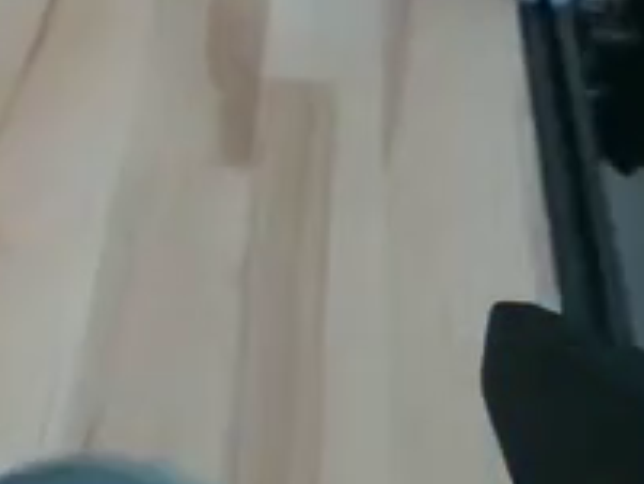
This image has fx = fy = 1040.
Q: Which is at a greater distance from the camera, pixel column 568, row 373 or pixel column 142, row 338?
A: Pixel column 142, row 338
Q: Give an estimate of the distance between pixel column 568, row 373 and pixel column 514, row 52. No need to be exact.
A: Around 13 inches
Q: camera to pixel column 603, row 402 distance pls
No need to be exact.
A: Around 4 inches
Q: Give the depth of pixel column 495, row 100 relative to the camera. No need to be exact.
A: Around 16 inches
